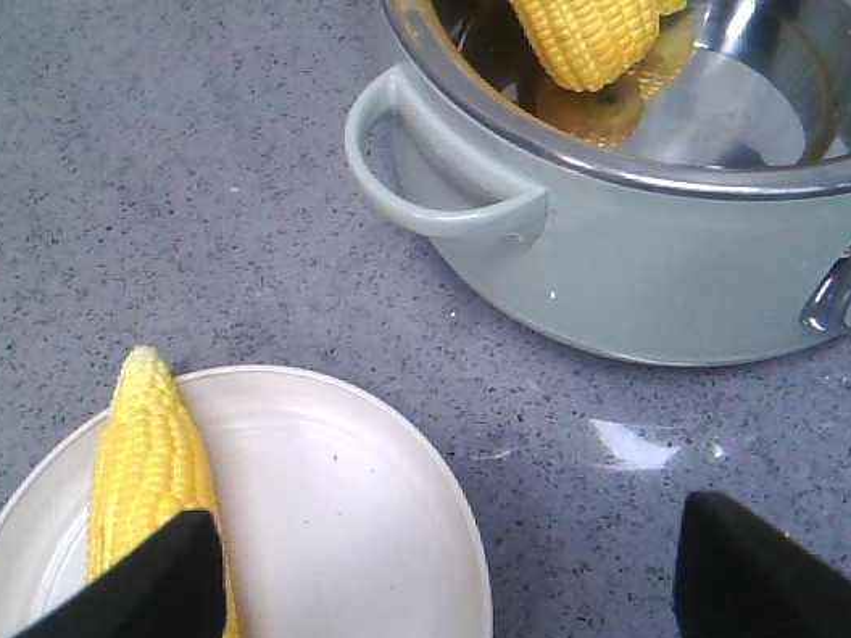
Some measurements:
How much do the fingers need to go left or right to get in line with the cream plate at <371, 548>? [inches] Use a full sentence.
Centering the tool tip on the cream plate at <371, 548> calls for a sideways translation of 1 in to the left.
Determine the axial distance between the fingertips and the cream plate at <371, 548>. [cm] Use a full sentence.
The approach depth from the fingertips to the cream plate at <371, 548> is about 17 cm.
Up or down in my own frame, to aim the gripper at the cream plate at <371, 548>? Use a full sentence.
For pointing at the cream plate at <371, 548>, the required vertical shift in the end effector's frame is down.
